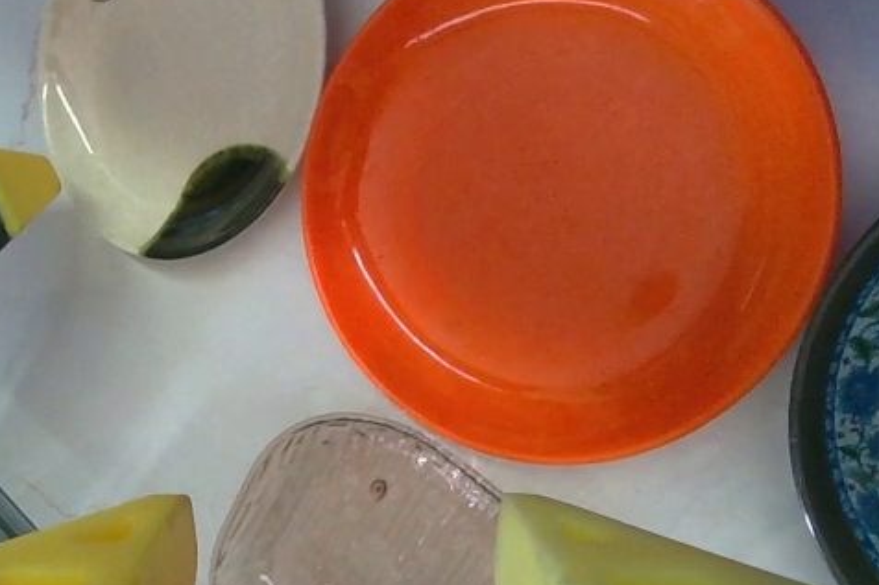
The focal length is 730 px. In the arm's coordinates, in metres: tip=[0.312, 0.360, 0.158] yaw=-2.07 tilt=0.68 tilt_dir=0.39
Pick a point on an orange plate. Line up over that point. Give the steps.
Orange plate: pixel (571, 189)
Where the gripper would land: (593, 367)
Gap right in the image ~ -0.007 m
Gap up in the image ~ 0.051 m
Image right, in the arm's axes = (cos(yaw), sin(yaw)) = (cos(-2.07), sin(-2.07)) = (-0.479, -0.878)
Image up, in the arm's axes = (-sin(yaw), cos(yaw)) = (0.878, -0.479)
Move = gap right * image right + gap up * image up = -0.007 * (-0.479, -0.878) + 0.051 * (0.878, -0.479) = (0.048, -0.018) m
Goal = tip + move = (0.312, 0.360) + (0.048, -0.018) = (0.360, 0.342) m
Distance to move = sqrt(0.048**2 + (-0.018)**2) = 0.051 m
Lined up before moving (within 0.02 m)? 0.051 >= 0.02, so no
